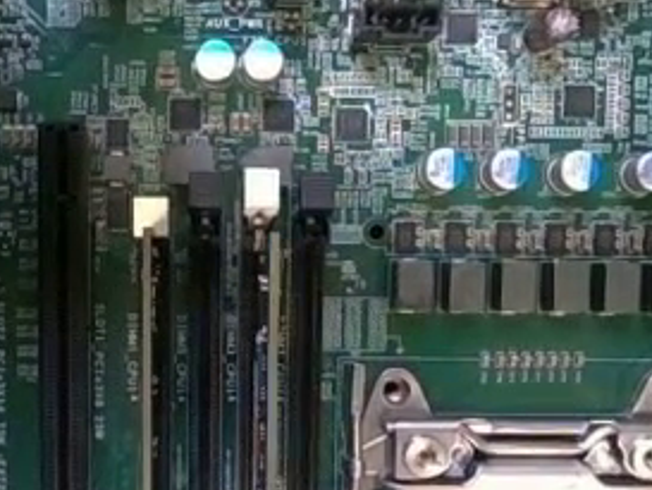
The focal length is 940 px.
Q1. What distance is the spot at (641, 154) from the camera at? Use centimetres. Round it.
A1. 20 cm

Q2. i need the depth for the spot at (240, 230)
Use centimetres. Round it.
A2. 19 cm

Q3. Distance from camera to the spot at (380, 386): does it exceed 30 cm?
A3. No

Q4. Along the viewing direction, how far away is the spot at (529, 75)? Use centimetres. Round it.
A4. 20 cm

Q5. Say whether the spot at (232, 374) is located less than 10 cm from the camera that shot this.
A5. No

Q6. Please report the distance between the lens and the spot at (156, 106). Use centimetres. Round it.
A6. 19 cm

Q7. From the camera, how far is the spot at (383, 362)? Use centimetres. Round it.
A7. 19 cm

